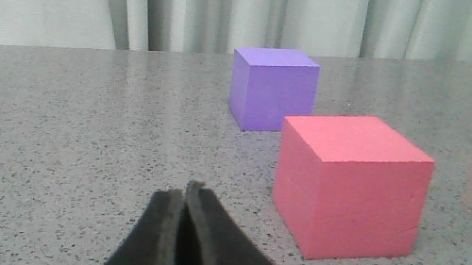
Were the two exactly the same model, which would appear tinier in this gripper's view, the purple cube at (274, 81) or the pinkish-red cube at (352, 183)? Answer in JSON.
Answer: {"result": "the purple cube"}
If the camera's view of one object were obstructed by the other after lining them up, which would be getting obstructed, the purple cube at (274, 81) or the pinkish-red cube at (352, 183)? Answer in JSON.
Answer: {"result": "the purple cube"}
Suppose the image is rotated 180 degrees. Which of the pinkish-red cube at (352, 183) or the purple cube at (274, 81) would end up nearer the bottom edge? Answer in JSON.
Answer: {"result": "the purple cube"}
